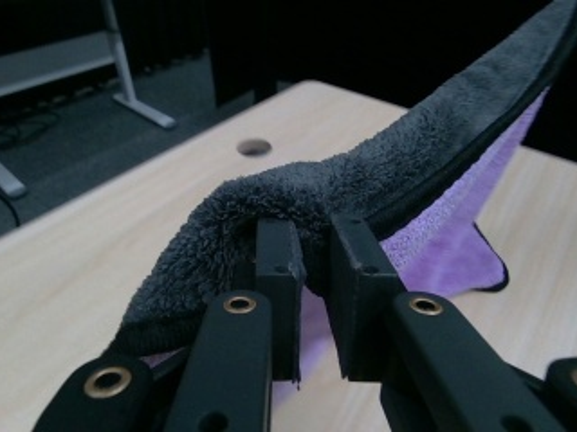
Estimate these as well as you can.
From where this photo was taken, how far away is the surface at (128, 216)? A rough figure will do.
The surface at (128, 216) appears at a camera distance of 44cm.
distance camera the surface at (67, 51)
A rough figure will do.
The distance from the camera to the surface at (67, 51) comes out to 186cm.
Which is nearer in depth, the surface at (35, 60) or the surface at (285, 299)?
Between the surface at (285, 299) and the surface at (35, 60), the nearer to the camera turns out to be the surface at (285, 299).
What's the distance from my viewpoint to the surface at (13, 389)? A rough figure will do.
From the viewpoint of this photo, the surface at (13, 389) is 29cm away.
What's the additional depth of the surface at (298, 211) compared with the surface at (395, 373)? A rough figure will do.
Behind the surface at (395, 373), at a greater camera distance, sits the surface at (298, 211), by 4cm.
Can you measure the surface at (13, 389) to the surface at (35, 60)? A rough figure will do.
The surface at (13, 389) and the surface at (35, 60) are 197cm apart.
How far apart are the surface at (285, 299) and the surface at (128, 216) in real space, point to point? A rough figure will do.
A straight line from the surface at (285, 299) to the surface at (128, 216) would be 40cm long.
